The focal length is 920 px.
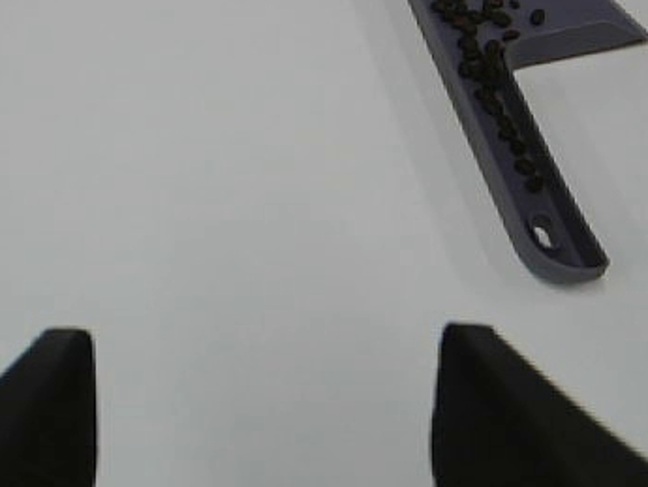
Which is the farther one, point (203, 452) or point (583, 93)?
point (583, 93)

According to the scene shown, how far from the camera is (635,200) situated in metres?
0.455

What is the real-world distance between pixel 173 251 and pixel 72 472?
343 mm

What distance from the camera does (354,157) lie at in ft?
1.566

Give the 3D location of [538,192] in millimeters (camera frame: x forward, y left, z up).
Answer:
(458, -103, 25)

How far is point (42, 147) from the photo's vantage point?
48.9cm

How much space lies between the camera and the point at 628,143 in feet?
1.558

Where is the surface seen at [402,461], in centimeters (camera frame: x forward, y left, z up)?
(38.4, -3.1, -8.6)

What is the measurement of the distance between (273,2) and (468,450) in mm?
474

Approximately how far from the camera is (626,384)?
40.0 cm

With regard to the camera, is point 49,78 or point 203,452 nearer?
point 203,452

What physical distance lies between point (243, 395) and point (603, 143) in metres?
0.222

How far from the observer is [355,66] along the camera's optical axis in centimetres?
51.5

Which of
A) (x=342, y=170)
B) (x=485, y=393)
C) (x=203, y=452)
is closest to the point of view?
(x=485, y=393)

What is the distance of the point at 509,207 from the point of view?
17.11 inches

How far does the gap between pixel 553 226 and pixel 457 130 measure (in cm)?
7.6

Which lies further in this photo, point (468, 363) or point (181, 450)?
point (181, 450)

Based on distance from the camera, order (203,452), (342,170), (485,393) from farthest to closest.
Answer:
(342,170)
(203,452)
(485,393)

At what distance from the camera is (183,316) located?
16.76 inches

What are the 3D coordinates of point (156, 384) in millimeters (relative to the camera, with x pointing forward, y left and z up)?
(406, 73, -61)

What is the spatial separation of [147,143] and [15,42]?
4.87 inches

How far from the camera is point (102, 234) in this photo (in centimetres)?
45.5

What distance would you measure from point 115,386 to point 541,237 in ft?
0.679
